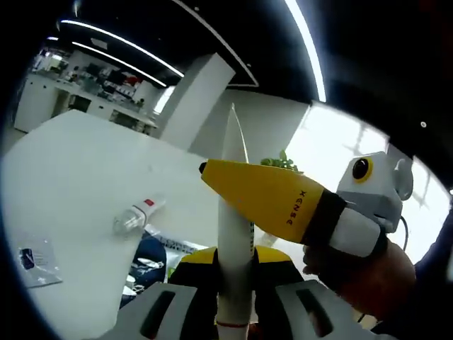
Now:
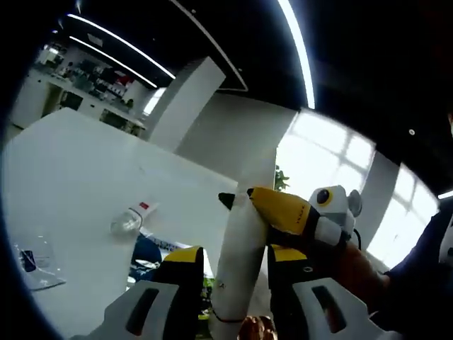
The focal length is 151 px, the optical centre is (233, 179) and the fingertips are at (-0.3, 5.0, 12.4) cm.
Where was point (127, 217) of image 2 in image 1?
[129, 215]
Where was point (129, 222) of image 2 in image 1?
[131, 220]
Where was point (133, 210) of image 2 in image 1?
[136, 207]
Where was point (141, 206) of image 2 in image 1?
[145, 203]
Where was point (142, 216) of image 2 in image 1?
[146, 213]
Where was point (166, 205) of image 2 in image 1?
[175, 202]
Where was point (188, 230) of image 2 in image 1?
[197, 229]
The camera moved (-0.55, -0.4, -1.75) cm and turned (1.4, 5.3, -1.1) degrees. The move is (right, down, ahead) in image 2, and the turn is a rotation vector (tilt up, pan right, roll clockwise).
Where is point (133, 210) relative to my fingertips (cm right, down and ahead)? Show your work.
Match in image 1: (136, 207)
Lens distortion: too large to triangulate
Estimated depth ~ 18.1 cm
Right of the camera ~ -14.6 cm
Down from the camera ~ 4.5 cm
From the fingertips = (right, down, depth) - fingertips = (-14.6, 4.5, 18.1) - (-0.3, 5.0, 12.4) = (-14.3, -0.5, 5.7) cm
Would closing now pinch that exact spot? no
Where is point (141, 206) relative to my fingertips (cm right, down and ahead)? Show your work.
Match in image 1: (145, 203)
Lens distortion: too large to triangulate
Estimated depth ~ 20.2 cm
Right of the camera ~ -14.5 cm
Down from the camera ~ 4.3 cm
From the fingertips = (right, down, depth) - fingertips = (-14.5, 4.3, 20.2) - (-0.3, 5.0, 12.4) = (-14.2, -0.7, 7.8) cm
Would closing now pinch that exact spot? no
